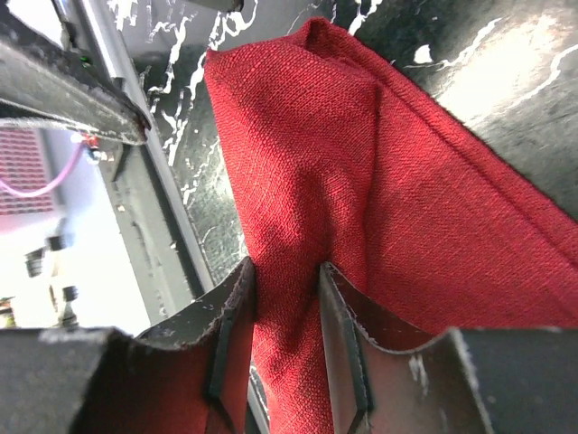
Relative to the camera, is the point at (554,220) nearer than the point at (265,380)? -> yes
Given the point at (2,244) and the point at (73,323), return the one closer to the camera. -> Looks like the point at (2,244).
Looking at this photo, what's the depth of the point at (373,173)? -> Maybe 0.136 meters.
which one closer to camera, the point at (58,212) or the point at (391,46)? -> That would be the point at (391,46).
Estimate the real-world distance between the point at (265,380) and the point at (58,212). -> Estimated: 0.633 meters.
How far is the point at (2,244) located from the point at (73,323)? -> Roughly 0.244 meters in a straight line.
